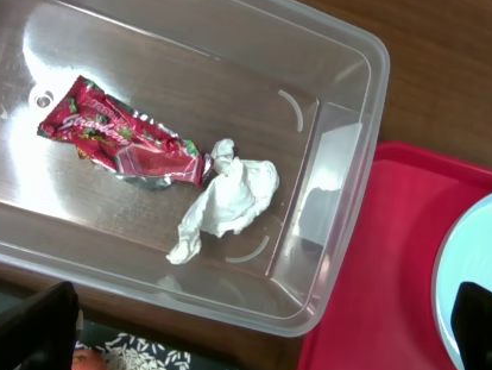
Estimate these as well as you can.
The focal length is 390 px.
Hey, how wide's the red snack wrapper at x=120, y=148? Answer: 4.6cm
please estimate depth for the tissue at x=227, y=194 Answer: 27.2cm
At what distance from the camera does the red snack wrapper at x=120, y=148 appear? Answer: 27.4cm
